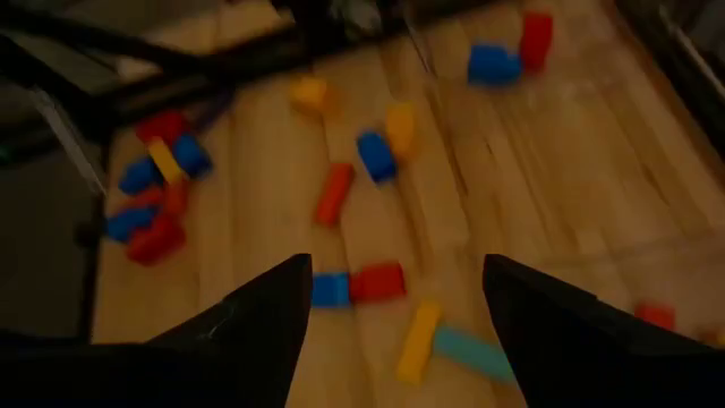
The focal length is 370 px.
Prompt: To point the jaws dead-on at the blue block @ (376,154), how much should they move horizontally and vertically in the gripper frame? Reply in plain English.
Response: You'd move 1mm to the right and 34mm down.

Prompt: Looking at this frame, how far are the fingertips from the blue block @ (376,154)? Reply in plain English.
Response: approx 304mm

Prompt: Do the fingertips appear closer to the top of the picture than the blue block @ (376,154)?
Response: No.

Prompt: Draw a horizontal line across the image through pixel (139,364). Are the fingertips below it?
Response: No.

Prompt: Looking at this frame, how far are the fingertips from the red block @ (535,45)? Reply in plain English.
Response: approx 396mm

